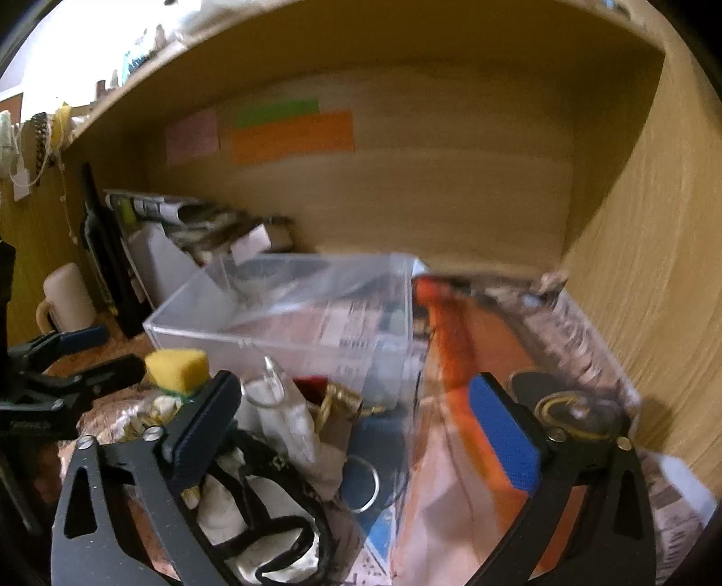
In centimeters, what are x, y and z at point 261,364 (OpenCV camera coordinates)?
(-7.8, 5.5, 22.1)

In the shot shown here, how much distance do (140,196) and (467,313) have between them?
514 millimetres

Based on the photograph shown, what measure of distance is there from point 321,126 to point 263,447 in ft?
1.26

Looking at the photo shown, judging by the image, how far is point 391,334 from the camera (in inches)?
12.50

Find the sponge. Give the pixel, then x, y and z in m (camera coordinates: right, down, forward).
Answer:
(178,365), at (-0.139, 0.053, 0.185)

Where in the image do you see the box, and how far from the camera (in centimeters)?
[289,315], 35.8 centimeters

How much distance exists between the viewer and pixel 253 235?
14.91 inches

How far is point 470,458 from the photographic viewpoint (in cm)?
17.1

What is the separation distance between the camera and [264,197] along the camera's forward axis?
16.46 inches

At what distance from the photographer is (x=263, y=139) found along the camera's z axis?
0.36 metres

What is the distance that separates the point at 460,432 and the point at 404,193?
1.002ft

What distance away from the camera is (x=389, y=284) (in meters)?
0.35

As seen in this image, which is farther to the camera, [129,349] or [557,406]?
[129,349]

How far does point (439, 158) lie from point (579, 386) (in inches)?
12.79

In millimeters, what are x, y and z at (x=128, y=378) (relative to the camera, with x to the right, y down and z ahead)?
(-146, 52, 131)

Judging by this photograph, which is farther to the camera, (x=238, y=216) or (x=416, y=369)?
(x=238, y=216)

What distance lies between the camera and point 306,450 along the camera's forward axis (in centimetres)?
13.8

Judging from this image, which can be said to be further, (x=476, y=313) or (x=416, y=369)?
(x=476, y=313)

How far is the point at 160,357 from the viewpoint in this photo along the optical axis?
193 millimetres

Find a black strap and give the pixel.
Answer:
(256, 502)

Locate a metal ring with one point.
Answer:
(361, 485)
